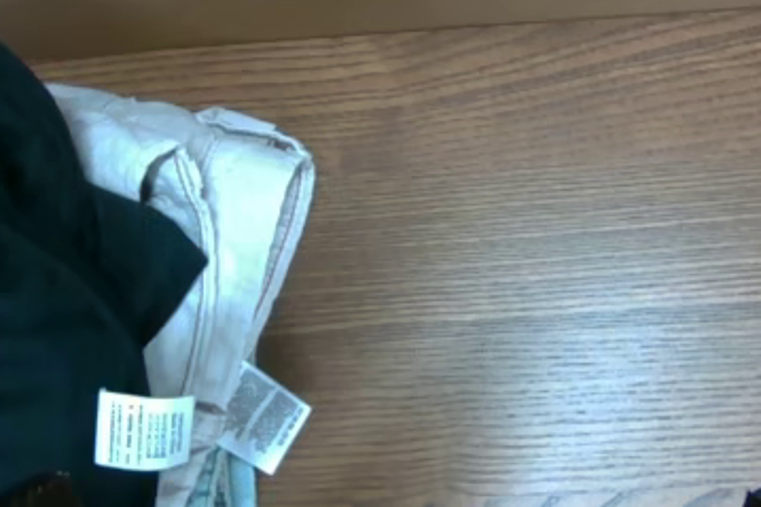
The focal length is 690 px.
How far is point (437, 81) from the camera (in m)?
0.380
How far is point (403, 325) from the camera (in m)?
0.358
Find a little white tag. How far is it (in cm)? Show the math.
Location: (145, 425)
Opposite edges: (98, 427), (189, 436)
Apparent size = √((189 - 98)² + (436 - 427)²) = 91 px
Real size ≈ 3.0 cm
Distance = focal length × real size / apparent size = 690 × 3.0 / 91 = 22.7 cm
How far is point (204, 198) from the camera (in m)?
0.280
